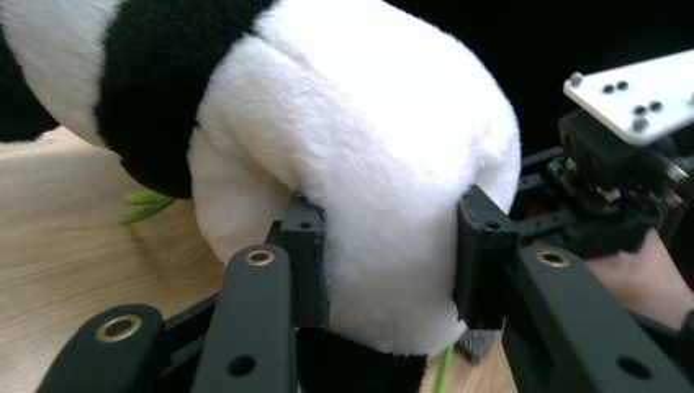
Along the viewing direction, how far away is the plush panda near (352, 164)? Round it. Around 8 centimeters.
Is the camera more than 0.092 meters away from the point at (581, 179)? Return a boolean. True
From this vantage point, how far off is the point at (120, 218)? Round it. Around 19 centimeters.
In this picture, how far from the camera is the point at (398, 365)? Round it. Around 9 centimeters.
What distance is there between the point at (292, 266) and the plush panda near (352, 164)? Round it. Around 3 centimeters.
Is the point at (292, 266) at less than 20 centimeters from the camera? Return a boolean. True
